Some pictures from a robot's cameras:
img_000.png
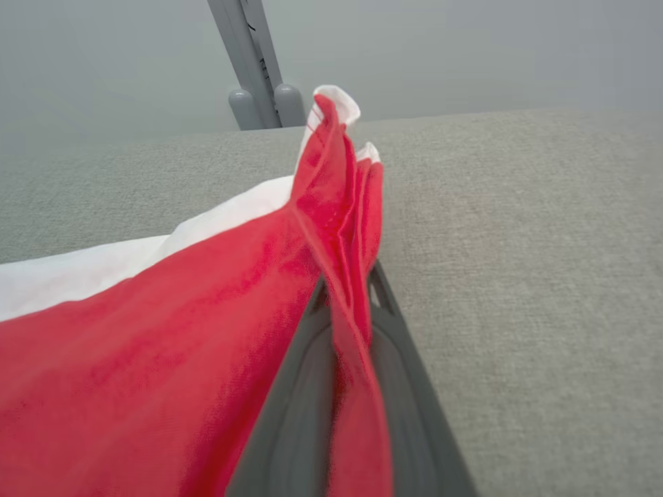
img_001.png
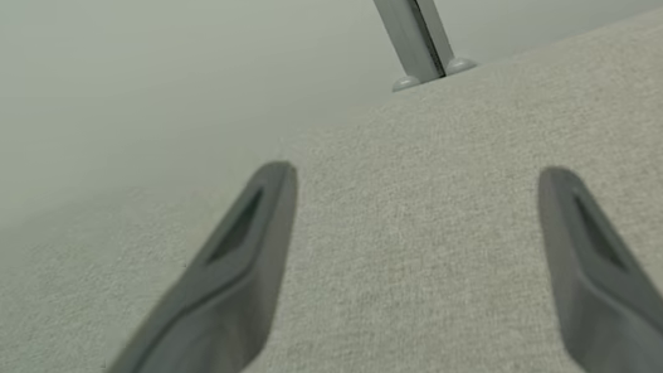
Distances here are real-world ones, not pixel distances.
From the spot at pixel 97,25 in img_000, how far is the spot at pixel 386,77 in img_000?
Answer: 14.9 inches
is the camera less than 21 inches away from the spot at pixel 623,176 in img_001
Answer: Yes
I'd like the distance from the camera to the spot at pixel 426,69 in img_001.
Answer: 28.7 inches
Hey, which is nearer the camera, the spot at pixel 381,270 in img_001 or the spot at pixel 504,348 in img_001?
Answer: The spot at pixel 504,348 in img_001
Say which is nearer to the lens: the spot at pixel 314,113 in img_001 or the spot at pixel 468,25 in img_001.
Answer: The spot at pixel 468,25 in img_001
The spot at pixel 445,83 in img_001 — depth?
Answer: 16.7 inches
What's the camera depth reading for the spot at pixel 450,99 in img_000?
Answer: 18.9 inches
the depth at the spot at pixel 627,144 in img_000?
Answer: 7.6 inches
